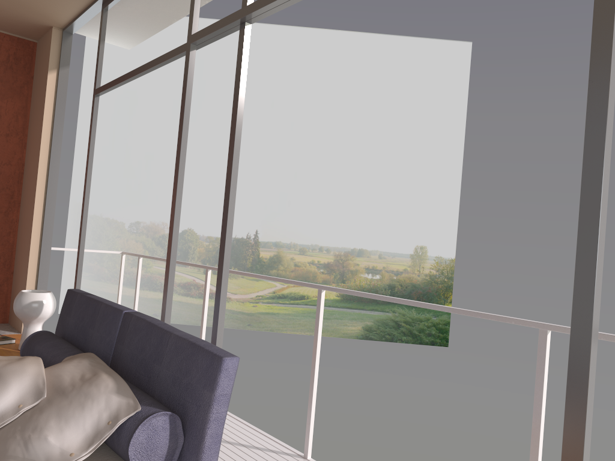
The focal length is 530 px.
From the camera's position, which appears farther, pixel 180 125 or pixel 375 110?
pixel 375 110

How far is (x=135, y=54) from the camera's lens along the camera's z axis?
22.1 metres

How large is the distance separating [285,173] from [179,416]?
67.0 feet

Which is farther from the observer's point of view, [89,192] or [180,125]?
[89,192]

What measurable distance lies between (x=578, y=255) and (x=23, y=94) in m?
5.60

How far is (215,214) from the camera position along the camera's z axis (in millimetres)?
21903

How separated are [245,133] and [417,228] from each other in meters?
8.11

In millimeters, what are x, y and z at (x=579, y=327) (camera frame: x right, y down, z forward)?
(640, 228, 1255)

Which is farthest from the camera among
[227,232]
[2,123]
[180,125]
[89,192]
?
[2,123]

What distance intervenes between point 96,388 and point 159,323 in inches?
15.1

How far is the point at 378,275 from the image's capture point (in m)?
21.9

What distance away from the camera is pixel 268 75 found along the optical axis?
22.1 m

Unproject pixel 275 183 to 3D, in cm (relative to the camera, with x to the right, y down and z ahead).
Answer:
(-132, -194, 2195)

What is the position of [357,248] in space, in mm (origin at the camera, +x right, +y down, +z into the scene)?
(2063, 753, 21906)

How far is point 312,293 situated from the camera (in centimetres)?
2183

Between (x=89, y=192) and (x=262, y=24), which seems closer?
(x=89, y=192)

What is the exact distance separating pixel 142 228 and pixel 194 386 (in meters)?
21.1

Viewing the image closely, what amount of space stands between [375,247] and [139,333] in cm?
2007

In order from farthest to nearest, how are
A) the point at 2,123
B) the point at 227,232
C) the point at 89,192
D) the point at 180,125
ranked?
the point at 2,123 > the point at 89,192 > the point at 180,125 > the point at 227,232

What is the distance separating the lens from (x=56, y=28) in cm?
503

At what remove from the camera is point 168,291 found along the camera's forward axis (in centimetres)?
293

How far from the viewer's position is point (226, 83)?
22.1 m

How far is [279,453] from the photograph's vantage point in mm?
3136
